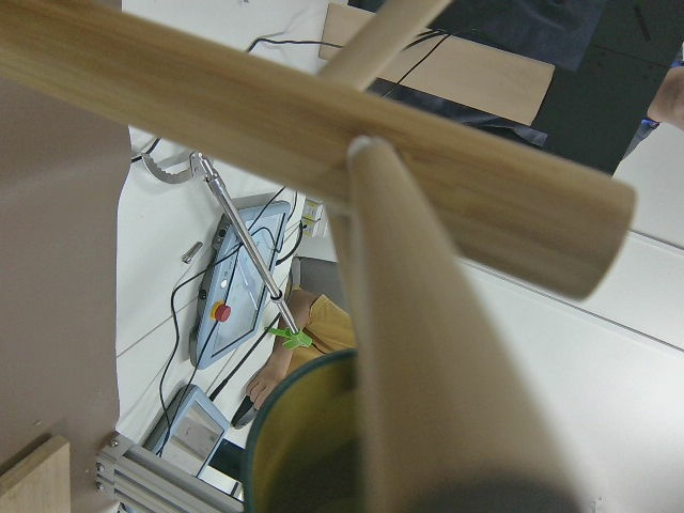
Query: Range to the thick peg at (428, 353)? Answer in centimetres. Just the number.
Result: 5.4
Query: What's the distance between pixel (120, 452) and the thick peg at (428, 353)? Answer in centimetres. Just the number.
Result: 54.8
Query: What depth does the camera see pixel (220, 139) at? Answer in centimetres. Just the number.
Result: 10.2
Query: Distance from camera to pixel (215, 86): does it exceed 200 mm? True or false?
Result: False.
